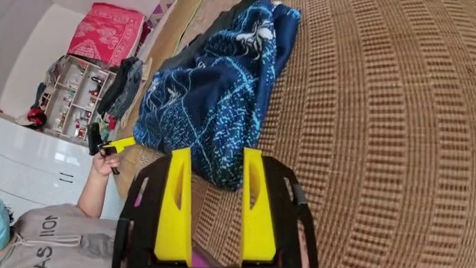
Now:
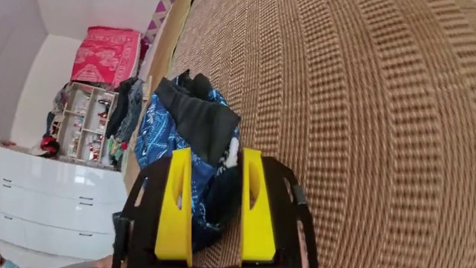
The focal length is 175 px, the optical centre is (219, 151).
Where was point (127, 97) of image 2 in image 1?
[126, 75]
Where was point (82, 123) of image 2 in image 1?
[72, 98]
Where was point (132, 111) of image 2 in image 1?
[128, 90]
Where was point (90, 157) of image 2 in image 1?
[75, 133]
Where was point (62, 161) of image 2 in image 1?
[47, 134]
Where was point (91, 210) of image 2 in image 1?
[70, 188]
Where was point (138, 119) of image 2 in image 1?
[133, 98]
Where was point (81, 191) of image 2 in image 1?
[62, 167]
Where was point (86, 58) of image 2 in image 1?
[86, 32]
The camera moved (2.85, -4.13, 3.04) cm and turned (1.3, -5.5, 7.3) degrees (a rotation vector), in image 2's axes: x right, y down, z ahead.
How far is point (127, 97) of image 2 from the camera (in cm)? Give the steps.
In image 1: (126, 75)
Lens distortion: too large to triangulate
Depth ≈ 86.8 cm
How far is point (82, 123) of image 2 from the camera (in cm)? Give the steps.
In image 1: (72, 98)
Lens distortion: too large to triangulate
Depth ≈ 233.8 cm
